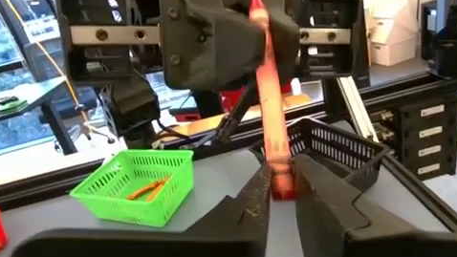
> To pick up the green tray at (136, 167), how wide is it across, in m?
Approx. 0.167 m
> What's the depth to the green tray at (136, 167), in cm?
Approx. 52.0 cm
